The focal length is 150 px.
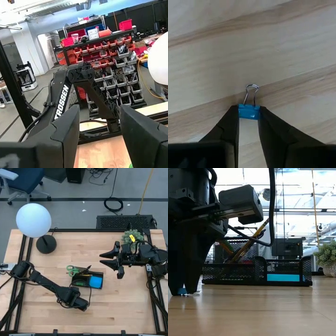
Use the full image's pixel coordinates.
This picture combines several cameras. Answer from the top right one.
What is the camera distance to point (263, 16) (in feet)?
0.270

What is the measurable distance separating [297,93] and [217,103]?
53 millimetres

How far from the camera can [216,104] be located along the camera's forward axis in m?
0.095

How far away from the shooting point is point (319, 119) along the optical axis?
0.379ft

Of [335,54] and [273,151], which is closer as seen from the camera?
[273,151]

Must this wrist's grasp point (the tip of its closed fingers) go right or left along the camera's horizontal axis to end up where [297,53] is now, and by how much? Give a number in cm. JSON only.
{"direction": "right", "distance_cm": 2.9}

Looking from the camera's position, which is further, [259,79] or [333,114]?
[333,114]

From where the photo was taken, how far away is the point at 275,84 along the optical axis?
98 mm

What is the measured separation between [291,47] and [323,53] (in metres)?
0.021

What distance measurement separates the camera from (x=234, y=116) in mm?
85

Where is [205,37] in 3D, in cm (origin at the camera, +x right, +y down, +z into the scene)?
(-2.5, -2.5, 8.0)

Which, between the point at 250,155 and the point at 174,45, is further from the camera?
the point at 250,155

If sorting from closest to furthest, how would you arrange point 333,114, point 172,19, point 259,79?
point 172,19, point 259,79, point 333,114

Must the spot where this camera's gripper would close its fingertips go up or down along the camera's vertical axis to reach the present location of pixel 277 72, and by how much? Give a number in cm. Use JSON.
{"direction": "up", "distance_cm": 2.7}

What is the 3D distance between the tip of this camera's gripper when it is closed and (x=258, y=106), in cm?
1.2

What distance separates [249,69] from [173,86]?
0.047 meters

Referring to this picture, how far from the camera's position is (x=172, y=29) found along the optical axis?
0.075 meters

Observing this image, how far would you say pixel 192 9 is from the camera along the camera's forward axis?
74mm

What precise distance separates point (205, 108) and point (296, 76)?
0.061 meters

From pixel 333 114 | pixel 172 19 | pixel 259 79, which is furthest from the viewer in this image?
pixel 333 114

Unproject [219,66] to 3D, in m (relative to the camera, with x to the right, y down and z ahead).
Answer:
(-0.019, -0.010, 0.087)

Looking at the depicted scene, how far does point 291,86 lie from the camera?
10.1cm

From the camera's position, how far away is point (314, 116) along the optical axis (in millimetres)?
114

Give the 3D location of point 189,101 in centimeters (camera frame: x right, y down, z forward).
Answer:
(-3.9, 1.1, 9.1)

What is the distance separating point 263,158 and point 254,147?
0.045ft

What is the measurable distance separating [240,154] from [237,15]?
9.6 cm

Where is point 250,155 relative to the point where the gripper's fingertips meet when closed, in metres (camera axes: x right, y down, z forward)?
(0.001, 0.035, 0.006)
